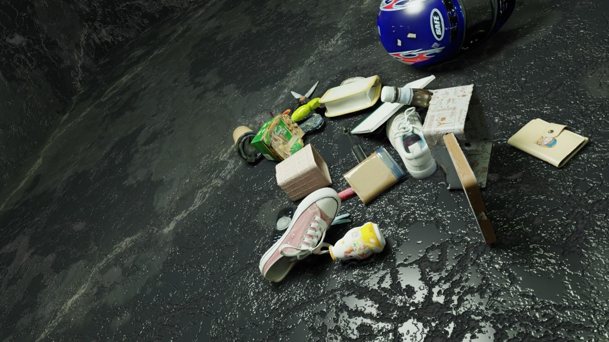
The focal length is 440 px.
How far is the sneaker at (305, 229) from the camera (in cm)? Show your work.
Edge pixels: (334, 189), (270, 281)
True size across the view ≈ 23.6 cm
Apparent size = √((334 − 270)² + (281 − 189)²) = 112 px
Distance = focal length × true size ÷ apparent size = 440 × 23.6 ÷ 112 = 92.7 cm
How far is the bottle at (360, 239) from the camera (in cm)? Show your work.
Edge pixels: (330, 255), (382, 233)
True size across the view ≈ 11.3 cm
Apparent size = √((382 − 330)² + (255 − 233)²) = 56 px
Distance = focal length × true size ÷ apparent size = 440 × 11.3 ÷ 56 = 88.8 cm
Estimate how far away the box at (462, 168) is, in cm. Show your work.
Edge pixels: (444, 88), (487, 244)
True size across the view ≈ 29.7 cm
Apparent size = √((487 − 444)² + (244 − 88)²) = 162 px
Distance = focal length × true size ÷ apparent size = 440 × 29.7 ÷ 162 = 80.7 cm
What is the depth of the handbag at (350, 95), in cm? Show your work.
Edge pixels: (319, 102), (381, 83)
True size across the view ≈ 18.7 cm
Apparent size = √((381 − 319)² + (102 − 83)²) = 65 px
Distance = focal length × true size ÷ apparent size = 440 × 18.7 ÷ 65 = 126.6 cm
